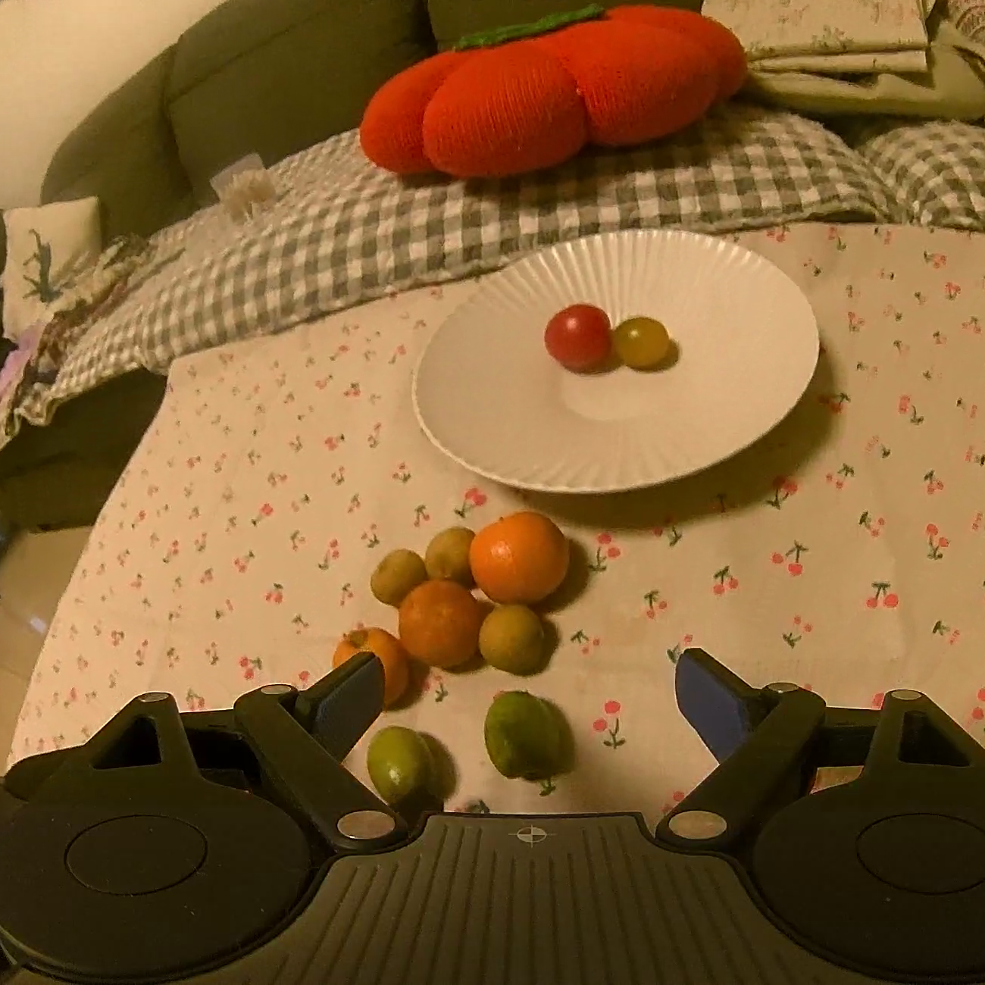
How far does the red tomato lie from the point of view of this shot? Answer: 29.8 centimetres
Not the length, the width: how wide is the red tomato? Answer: 3.7 centimetres
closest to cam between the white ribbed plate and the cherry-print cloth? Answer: the cherry-print cloth
